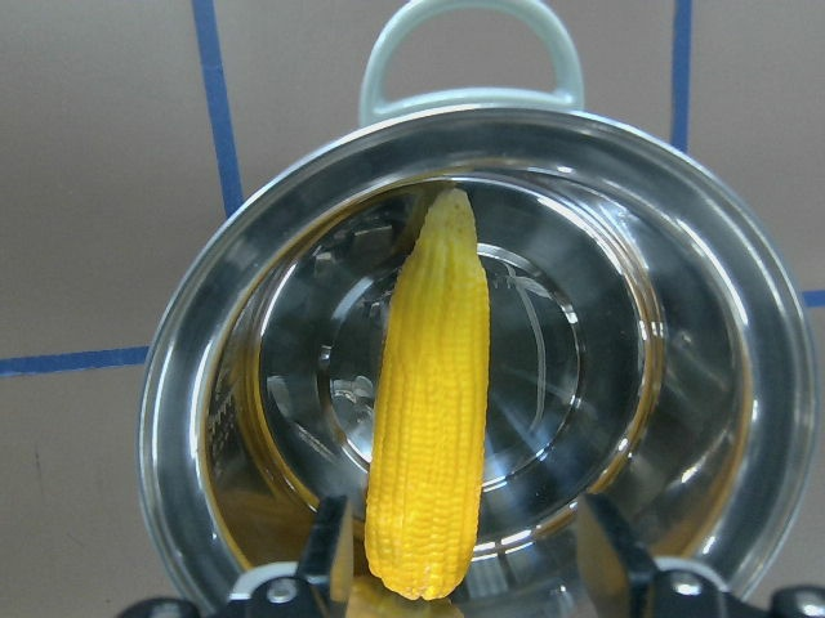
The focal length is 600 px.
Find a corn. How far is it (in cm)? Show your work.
Pixel: (431, 402)
Endpoints: (378, 388), (486, 398)
Span in pixels = √((486 - 378)² + (398 - 388)²) = 108 px
True span ≈ 4.6 cm
Depth = focal length × true span / span in pixels = 600 × 4.6 / 108 = 25.6 cm
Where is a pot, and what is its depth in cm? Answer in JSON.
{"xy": [654, 386], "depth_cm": 27.7}
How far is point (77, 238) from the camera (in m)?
0.30
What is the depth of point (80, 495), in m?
0.33
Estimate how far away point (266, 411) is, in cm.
27.5
